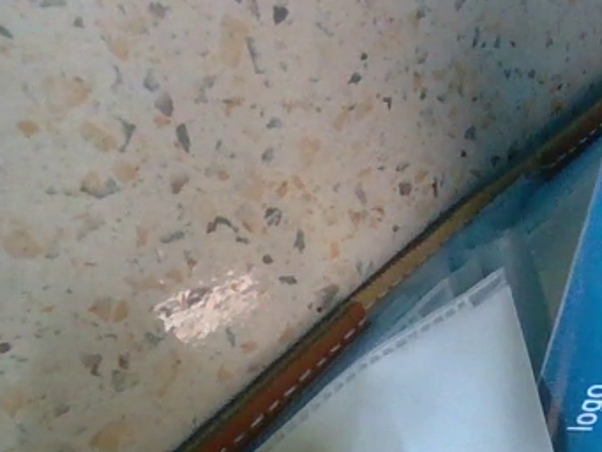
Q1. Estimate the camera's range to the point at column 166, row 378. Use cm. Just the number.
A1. 8.1

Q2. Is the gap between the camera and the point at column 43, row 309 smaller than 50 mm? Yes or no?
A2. No.

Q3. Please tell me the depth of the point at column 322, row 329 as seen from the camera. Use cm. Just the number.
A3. 9.5

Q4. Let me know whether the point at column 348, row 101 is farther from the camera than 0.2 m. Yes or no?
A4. No.

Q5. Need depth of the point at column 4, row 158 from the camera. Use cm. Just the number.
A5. 6.6

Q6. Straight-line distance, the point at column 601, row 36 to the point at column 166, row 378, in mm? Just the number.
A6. 103

